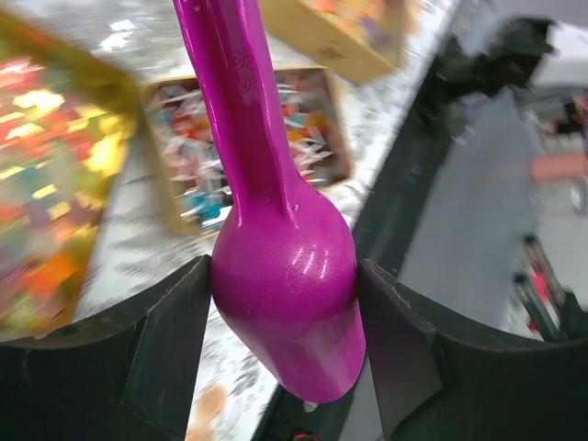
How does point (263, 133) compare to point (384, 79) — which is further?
point (384, 79)

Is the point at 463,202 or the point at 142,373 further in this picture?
the point at 463,202

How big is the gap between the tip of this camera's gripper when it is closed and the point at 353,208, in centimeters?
30.7

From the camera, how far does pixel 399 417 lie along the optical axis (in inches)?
3.68

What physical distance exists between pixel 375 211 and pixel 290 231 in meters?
0.369

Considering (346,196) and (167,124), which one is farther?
(346,196)

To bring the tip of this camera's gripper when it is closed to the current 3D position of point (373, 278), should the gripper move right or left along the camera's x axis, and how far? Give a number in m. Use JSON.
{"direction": "right", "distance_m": 0.031}

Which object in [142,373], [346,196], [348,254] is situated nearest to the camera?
[142,373]

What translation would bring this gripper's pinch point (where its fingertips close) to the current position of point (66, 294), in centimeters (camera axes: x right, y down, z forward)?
(-14.7, 3.0, 9.1)

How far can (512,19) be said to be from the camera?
49.2cm

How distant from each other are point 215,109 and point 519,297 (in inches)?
36.11

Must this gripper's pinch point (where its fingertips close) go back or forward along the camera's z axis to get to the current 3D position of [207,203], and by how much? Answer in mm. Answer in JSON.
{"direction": "forward", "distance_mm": 154}

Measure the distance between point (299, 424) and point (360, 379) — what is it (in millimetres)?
107

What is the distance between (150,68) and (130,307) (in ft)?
0.841

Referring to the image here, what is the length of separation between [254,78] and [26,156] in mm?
205

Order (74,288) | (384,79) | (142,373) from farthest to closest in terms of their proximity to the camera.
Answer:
(384,79), (74,288), (142,373)

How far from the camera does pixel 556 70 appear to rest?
18.70 inches

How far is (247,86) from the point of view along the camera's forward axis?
0.099 meters

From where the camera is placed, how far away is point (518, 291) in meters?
0.806

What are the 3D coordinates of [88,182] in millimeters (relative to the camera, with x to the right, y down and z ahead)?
(-138, -29, 250)

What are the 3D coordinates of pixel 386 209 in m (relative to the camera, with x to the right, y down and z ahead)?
(0.135, -0.020, 0.488)

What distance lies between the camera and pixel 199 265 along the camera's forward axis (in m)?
0.134

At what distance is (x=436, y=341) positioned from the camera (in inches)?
2.83

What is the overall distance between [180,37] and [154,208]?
14.9cm

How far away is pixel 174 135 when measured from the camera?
279 mm

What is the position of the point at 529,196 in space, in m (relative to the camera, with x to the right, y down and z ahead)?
(0.589, -0.067, 0.865)

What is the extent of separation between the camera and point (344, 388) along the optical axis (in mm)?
161
